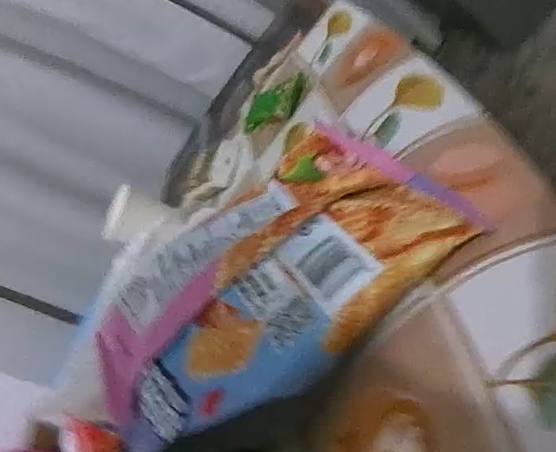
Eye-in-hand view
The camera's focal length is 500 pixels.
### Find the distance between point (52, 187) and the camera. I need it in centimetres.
126 centimetres

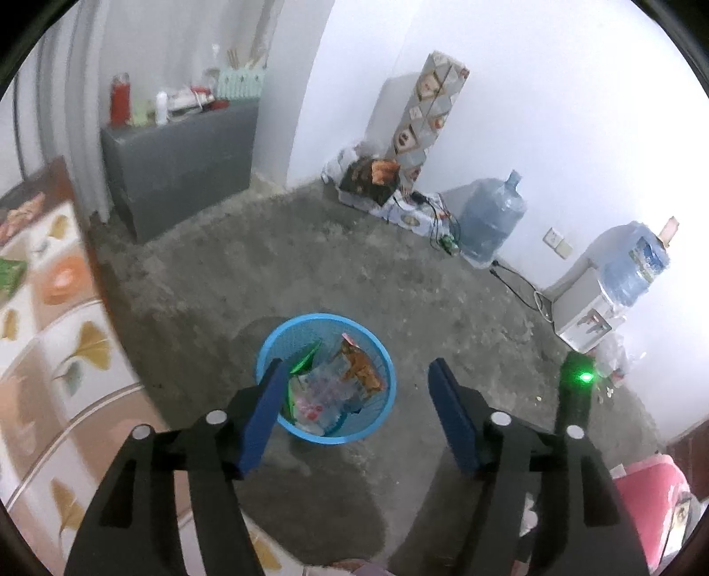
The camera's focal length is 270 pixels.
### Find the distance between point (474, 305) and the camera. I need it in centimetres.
103 centimetres

